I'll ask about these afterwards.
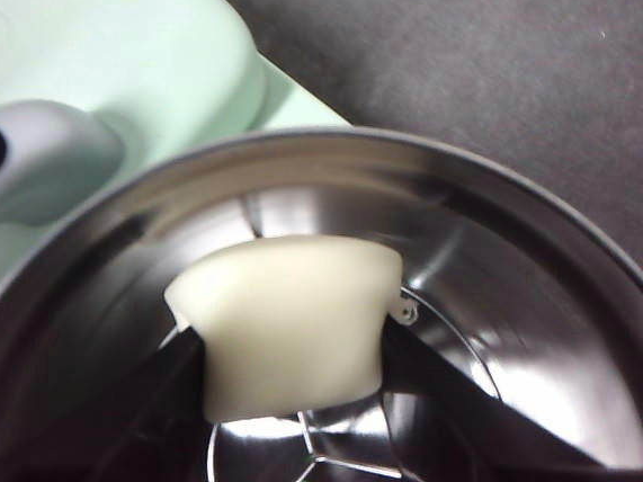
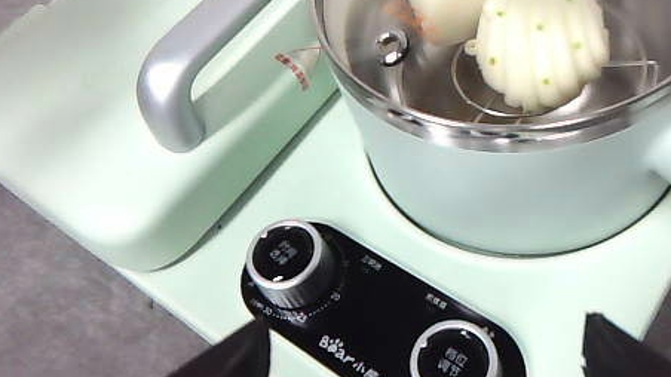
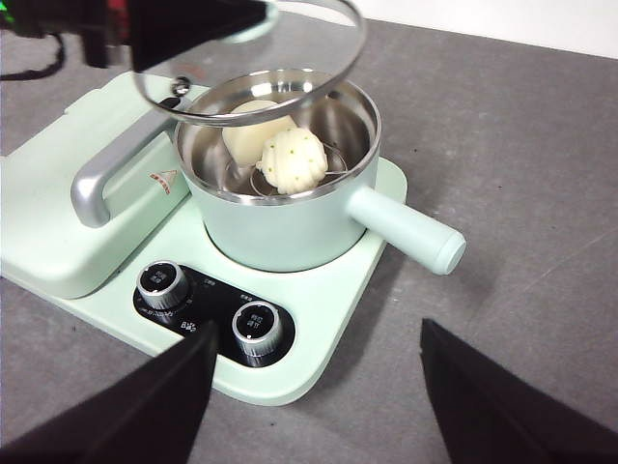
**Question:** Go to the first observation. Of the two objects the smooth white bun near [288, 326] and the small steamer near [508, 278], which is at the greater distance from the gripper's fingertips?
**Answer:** the small steamer

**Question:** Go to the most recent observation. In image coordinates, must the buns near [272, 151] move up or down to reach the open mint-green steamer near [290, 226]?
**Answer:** down

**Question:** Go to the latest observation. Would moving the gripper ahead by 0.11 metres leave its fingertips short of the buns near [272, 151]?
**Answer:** yes

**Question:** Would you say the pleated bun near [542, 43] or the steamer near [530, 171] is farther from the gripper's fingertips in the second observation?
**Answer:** the pleated bun

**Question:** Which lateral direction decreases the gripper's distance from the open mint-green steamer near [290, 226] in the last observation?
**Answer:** left

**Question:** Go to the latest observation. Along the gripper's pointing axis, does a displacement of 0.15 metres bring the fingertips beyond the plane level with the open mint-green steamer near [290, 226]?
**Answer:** no

